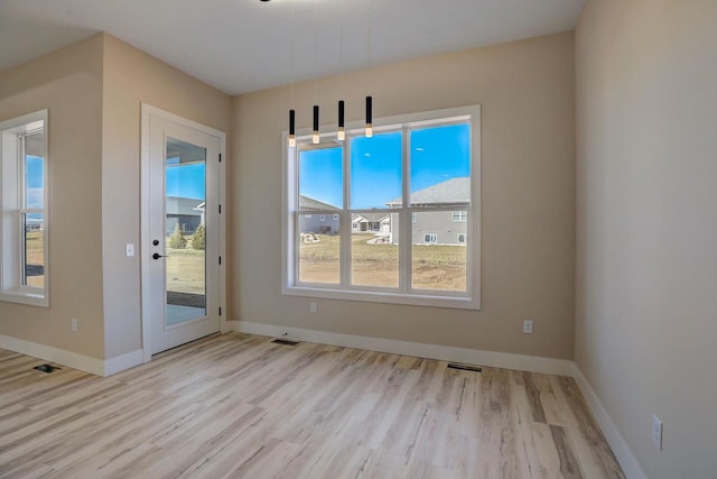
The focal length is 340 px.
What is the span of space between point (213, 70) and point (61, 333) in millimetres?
3086

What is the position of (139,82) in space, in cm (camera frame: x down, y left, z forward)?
(-153, 214, 328)

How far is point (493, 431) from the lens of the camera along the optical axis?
2180mm

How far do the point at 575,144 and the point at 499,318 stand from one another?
5.54 ft

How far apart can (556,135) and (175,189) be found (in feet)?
12.7

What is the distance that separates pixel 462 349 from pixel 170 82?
13.5 ft

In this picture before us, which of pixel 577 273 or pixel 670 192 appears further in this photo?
pixel 577 273

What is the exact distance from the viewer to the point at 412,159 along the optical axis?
11.9 feet

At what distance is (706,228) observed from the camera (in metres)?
1.20

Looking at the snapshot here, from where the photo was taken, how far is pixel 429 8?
267cm

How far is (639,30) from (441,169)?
189cm

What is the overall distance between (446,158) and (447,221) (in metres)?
0.65

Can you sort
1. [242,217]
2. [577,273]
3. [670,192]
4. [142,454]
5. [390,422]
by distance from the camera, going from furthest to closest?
[242,217], [577,273], [390,422], [142,454], [670,192]

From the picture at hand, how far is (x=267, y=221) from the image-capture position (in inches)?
164

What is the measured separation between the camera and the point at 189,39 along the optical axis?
10.2 feet

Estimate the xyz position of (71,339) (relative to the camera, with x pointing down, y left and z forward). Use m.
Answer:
(0.95, 2.73, 3.20)

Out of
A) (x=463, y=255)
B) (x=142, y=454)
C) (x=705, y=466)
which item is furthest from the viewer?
(x=463, y=255)

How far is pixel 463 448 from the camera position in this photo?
201 centimetres

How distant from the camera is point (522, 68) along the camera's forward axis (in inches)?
122

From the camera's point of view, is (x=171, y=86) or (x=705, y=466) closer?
(x=705, y=466)

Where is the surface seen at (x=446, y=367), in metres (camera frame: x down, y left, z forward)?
(1.22, -0.84, 3.22)

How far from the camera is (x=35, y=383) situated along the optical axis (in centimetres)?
284
